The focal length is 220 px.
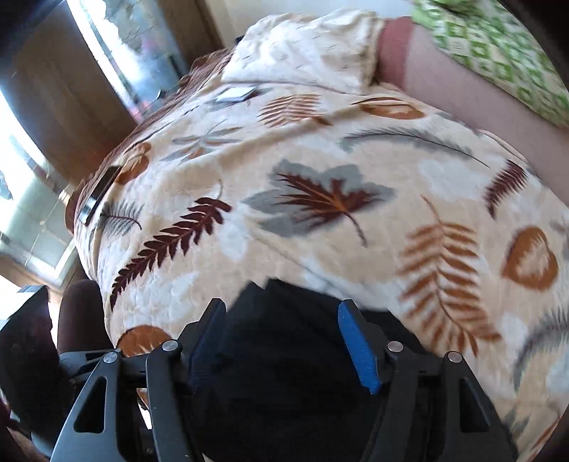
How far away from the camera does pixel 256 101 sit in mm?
392

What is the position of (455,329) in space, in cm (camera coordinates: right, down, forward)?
(16.1, 7.9, 14.3)

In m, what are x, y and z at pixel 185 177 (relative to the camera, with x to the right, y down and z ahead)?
(-0.136, -0.096, 0.278)

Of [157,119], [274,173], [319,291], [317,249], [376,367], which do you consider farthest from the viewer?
[157,119]

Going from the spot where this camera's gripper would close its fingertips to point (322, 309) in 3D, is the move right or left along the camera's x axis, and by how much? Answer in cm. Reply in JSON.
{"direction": "right", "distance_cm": 3.2}

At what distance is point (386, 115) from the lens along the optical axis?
0.307 m

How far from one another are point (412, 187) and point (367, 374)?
9.29 inches

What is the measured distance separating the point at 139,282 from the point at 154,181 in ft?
0.586

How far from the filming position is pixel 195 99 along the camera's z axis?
48.4 centimetres

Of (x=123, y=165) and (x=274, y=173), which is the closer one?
(x=274, y=173)

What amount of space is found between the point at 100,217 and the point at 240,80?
1.532 feet

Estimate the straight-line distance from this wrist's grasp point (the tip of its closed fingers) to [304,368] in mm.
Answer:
64

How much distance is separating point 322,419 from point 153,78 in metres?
1.201

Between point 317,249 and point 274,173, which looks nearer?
point 317,249

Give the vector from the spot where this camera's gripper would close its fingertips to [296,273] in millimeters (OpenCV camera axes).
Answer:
(13, -10, 74)

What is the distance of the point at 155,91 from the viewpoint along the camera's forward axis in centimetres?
69.6

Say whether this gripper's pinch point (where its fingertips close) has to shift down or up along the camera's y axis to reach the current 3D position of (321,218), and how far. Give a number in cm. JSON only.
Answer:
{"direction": "up", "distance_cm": 6.5}

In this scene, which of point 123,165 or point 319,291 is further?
point 123,165

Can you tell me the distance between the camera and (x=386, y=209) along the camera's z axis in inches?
8.65

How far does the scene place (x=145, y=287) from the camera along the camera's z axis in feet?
0.741

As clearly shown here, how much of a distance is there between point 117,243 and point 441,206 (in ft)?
1.495

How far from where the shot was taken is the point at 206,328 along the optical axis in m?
0.085

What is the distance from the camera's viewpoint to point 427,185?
0.224m

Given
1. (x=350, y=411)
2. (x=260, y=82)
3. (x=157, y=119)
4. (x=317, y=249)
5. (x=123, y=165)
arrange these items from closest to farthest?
(x=350, y=411) < (x=317, y=249) < (x=123, y=165) < (x=260, y=82) < (x=157, y=119)

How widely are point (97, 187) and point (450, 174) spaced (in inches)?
27.52

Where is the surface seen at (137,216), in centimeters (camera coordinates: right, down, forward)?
(-21.9, -4.3, 27.9)

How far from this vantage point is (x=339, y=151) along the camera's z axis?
0.902 ft
